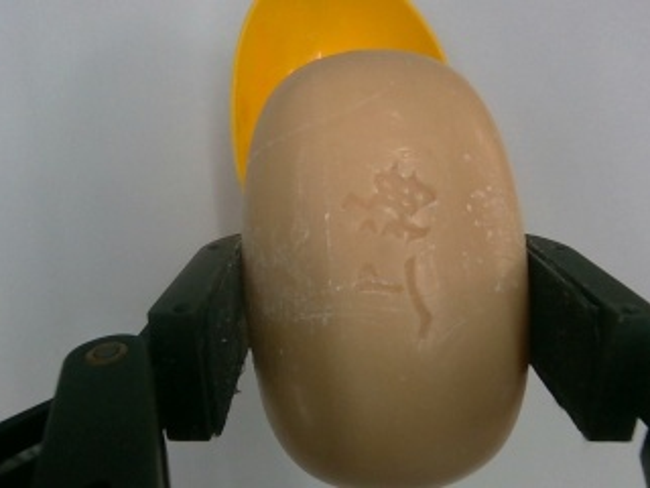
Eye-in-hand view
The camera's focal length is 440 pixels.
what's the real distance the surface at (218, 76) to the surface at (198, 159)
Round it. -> 4 cm
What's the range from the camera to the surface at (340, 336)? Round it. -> 7 cm
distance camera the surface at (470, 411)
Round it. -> 8 cm
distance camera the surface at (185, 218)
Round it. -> 19 cm
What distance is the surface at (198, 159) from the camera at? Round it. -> 19 cm
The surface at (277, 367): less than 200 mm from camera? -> Yes
